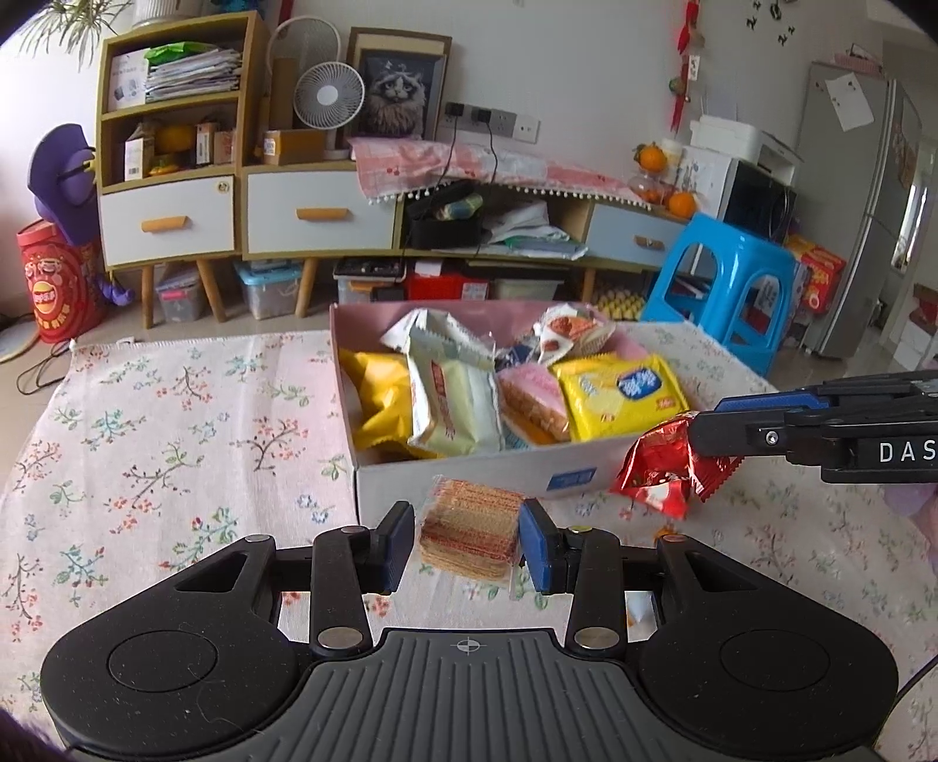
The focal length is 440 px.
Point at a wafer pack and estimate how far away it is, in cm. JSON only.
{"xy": [469, 534], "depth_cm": 13.8}
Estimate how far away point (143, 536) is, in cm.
18.7
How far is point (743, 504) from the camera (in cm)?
27.9
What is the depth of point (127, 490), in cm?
20.8
